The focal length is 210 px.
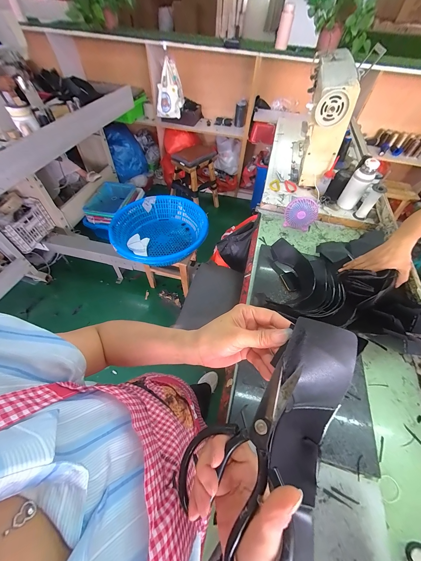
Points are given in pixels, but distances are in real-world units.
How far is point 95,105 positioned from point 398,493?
227.2 centimetres

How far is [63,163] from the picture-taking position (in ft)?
5.56

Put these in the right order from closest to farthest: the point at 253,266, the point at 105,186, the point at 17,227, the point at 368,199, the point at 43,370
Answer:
1. the point at 43,370
2. the point at 253,266
3. the point at 368,199
4. the point at 17,227
5. the point at 105,186

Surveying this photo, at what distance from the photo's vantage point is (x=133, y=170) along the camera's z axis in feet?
7.02

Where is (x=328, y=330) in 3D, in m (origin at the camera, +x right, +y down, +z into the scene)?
(0.122, 0.052, 0.219)

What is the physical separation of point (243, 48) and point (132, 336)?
87.24 inches

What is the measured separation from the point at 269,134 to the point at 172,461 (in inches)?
84.02

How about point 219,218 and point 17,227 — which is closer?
point 17,227

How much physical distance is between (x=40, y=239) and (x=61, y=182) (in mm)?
574

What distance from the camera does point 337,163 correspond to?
1002 mm

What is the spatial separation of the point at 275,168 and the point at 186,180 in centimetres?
108.7

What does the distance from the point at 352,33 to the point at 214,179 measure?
1.24 metres

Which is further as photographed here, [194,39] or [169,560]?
[194,39]

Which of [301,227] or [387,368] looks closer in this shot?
[387,368]

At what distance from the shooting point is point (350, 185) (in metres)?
0.94

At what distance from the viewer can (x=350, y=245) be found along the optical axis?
2.609 ft

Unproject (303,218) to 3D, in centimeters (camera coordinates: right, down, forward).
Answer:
(39.8, -26.5, 90.3)

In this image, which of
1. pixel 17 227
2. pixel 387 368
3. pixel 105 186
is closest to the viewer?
pixel 387 368

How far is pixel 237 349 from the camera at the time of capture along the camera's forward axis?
9.48 inches

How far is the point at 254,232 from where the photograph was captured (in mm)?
967

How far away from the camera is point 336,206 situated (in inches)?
39.08

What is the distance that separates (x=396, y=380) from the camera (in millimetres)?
594

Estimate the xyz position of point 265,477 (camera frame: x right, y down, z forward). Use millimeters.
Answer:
(50, 179, 192)
